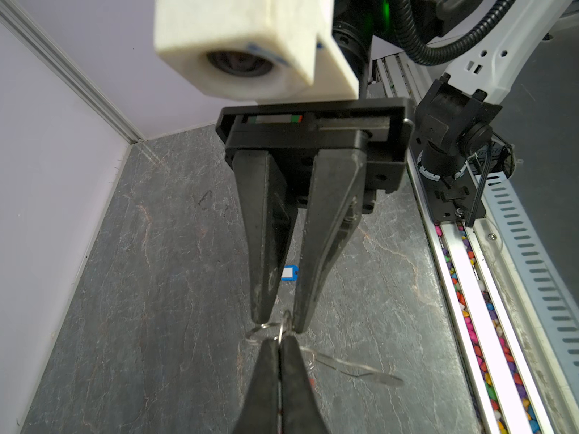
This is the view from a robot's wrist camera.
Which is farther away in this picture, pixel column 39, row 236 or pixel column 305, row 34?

Pixel column 39, row 236 is further.

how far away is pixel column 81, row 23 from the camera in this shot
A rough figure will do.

Roughly 49cm from the viewpoint.

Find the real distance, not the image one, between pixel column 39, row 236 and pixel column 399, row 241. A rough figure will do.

Close to 71cm.

